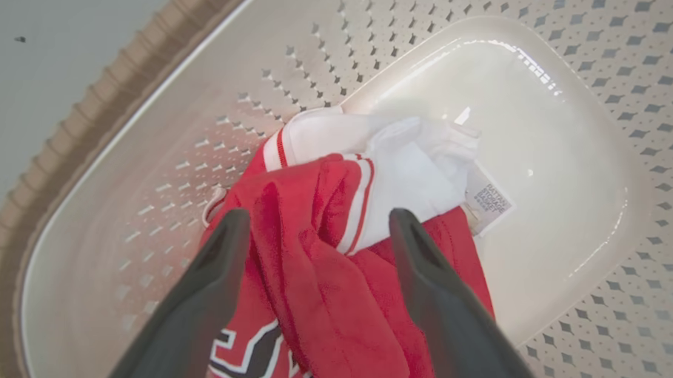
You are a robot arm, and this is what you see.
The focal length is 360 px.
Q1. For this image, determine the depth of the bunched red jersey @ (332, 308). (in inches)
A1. Its depth is about 5.2 in.

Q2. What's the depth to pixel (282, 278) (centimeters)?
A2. Close to 12.7 cm.

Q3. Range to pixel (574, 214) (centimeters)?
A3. Around 22.4 cm.

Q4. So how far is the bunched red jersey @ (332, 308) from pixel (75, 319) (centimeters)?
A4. I get 9.7 cm.

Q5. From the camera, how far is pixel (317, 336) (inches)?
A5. It's 5.1 in away.

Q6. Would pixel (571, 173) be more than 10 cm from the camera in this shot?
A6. yes

